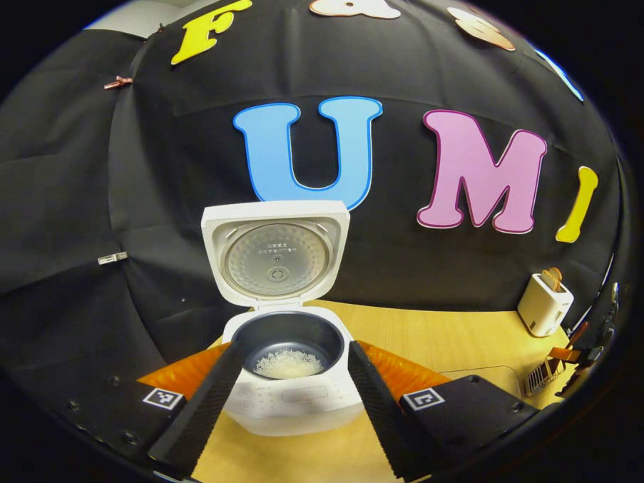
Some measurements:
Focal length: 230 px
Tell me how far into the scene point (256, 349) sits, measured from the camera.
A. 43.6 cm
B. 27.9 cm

A

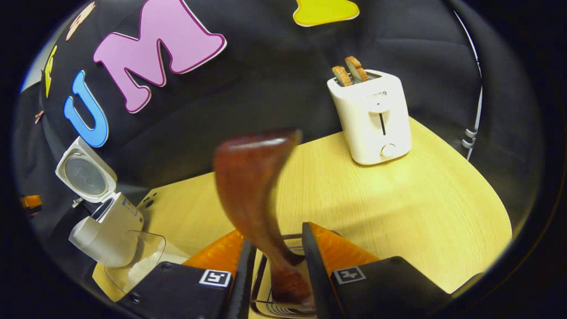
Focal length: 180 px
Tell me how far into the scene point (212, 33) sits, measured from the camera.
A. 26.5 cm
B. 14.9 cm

A

